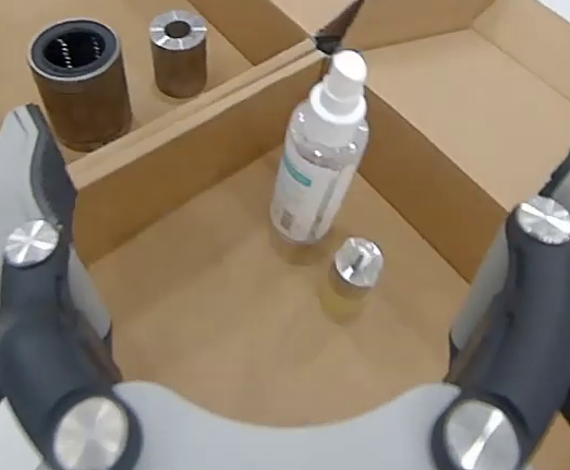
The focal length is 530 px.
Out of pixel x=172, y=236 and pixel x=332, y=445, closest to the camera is pixel x=332, y=445.
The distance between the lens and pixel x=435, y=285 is 33.3 cm.
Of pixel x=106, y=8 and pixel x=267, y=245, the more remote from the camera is pixel x=106, y=8.
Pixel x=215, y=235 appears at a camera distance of 33.3 cm.
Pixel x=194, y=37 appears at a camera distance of 33.3 cm.
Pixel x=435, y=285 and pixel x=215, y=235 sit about 13.7 cm from each other.
